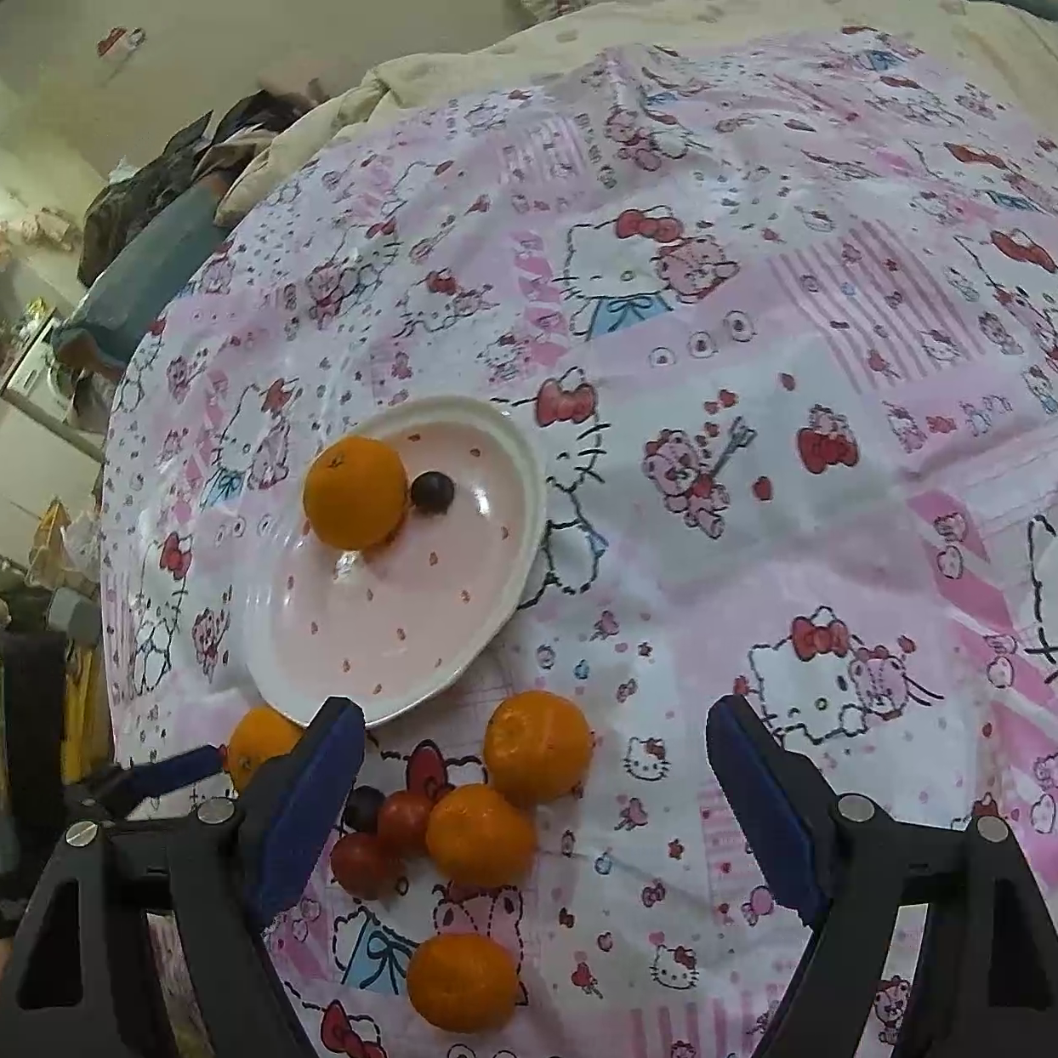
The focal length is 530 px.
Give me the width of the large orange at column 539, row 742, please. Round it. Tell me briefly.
My estimate is 4 centimetres.
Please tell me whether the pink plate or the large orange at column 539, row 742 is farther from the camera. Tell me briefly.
I think the pink plate.
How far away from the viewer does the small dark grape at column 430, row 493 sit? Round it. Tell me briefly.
Its depth is about 28 centimetres.
